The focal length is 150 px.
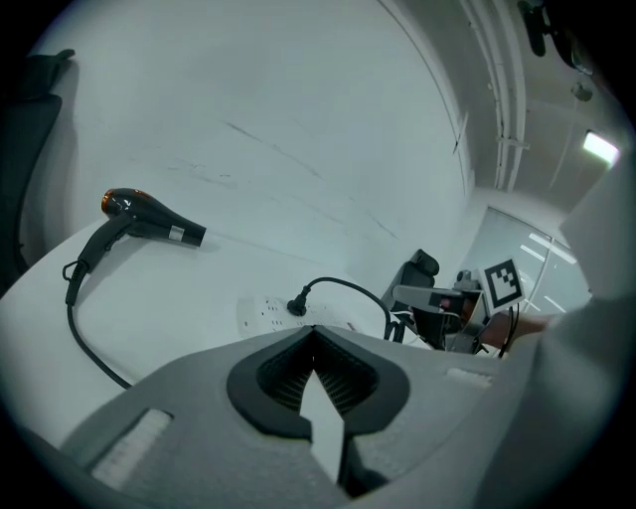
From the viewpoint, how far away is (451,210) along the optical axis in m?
1.280

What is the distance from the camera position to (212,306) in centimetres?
19.1

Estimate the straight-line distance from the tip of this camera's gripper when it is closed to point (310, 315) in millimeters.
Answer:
159

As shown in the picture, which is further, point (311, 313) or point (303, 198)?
point (303, 198)

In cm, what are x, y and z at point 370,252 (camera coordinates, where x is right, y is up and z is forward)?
(29.5, 0.5, 81.0)

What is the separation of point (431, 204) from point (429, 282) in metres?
0.757

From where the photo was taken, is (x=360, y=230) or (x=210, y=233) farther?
(x=360, y=230)

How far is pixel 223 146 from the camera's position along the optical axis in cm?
30.9

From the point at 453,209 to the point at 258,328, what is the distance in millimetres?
2044

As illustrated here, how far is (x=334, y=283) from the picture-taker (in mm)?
527

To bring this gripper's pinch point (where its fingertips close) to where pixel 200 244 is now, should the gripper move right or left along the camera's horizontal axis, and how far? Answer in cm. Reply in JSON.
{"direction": "left", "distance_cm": 26.8}

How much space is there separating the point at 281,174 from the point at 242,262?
28.4 cm

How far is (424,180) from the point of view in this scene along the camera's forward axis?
79.7cm

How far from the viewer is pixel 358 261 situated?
79.5 centimetres

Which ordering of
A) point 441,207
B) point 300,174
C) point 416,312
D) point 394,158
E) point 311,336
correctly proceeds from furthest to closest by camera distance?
1. point 441,207
2. point 394,158
3. point 300,174
4. point 416,312
5. point 311,336

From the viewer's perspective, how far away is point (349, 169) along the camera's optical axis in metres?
0.520

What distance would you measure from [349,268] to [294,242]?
14.49 inches

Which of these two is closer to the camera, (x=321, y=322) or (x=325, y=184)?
(x=321, y=322)

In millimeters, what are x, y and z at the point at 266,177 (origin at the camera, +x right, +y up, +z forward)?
(-149, 223, 404)

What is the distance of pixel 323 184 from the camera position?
500mm

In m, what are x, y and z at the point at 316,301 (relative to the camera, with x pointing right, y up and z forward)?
(-0.002, -0.121, 0.359)

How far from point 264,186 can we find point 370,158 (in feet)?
1.433

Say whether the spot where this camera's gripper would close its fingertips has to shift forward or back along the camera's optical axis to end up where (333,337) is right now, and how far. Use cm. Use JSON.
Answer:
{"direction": "back", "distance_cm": 2.4}

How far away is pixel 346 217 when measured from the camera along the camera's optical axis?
2.021 ft

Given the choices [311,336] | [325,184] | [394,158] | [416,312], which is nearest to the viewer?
[311,336]

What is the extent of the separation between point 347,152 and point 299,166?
197 millimetres

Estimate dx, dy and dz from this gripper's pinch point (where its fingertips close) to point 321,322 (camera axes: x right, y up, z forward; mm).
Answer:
(0, -71, 143)
